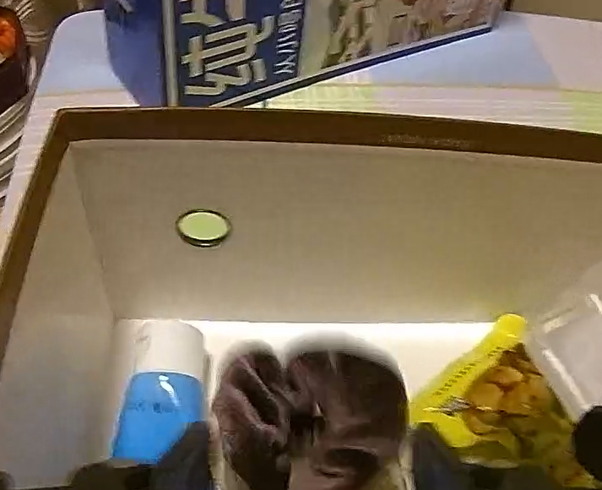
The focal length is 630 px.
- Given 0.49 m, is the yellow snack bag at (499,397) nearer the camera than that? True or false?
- true
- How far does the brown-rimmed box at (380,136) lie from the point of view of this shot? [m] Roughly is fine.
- ~0.20 m
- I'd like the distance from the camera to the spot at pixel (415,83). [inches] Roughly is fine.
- ~16 in
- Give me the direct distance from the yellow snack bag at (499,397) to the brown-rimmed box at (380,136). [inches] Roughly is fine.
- ~5 in
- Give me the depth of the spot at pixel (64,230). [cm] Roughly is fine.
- ~19 cm
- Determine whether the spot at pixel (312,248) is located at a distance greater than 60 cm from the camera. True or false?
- false
